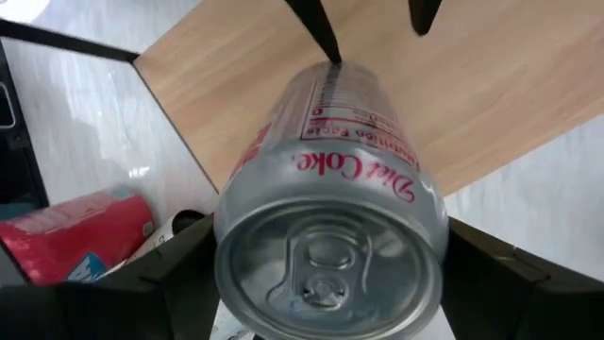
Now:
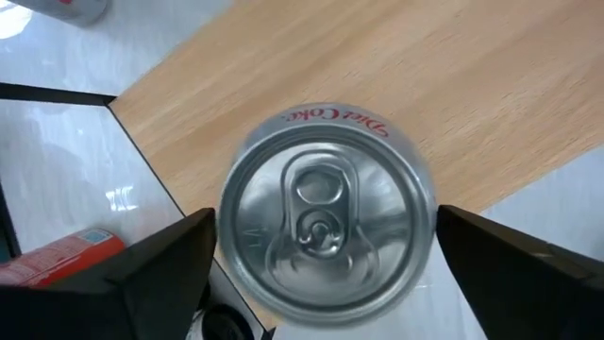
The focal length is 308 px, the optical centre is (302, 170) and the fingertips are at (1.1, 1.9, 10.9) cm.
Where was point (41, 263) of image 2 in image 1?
[72, 212]
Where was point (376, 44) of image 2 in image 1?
out of view
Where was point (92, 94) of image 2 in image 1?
[118, 50]
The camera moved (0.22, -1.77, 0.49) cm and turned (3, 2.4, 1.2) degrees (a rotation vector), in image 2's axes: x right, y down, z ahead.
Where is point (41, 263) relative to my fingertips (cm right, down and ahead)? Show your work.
Match in image 1: (72, 212)
Lens distortion: small
With the camera's turn undone = (72, 212) rotated by (-3, -2.4, -1.2) degrees = (50, 235)
Parallax in y = 235 - 263 = -28 px
Pixels from centre = 235 - 170 = 65 px
Depth = (focal length * move down - pixels from centre * move ahead) / parallax = (308 * (-1.77) - 65 * 0.49) / (-28) = (-545.16 - 31.85) / (-28) = -577.01 / (-28) = 20.6 cm
Right of the camera ~ -17.7 cm
Down from the camera ~ 6.3 cm
Offset = (right, down, depth) - fingertips = (-17.7, 6.3, 20.6) - (1.1, 1.9, 10.9) = (-18.8, 4.4, 9.7) cm
Between the fingers? no
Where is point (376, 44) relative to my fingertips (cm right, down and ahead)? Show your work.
Match in image 1: out of view, so can't triangulate
Estimated depth ~ 17.8 cm
Right of the camera = (x - centre x) * depth / focal length = (376 - 302) * 17.8 / 308 = 4.3 cm
Down from the camera = (y - centre y) * depth / focal length = (44 - 170) * 17.8 / 308 = -7.3 cm
Offset = (right, down, depth) - fingertips = (4.3, -7.3, 17.8) - (1.1, 1.9, 10.9) = (3.2, -9.2, 6.9) cm
Between the fingers? no
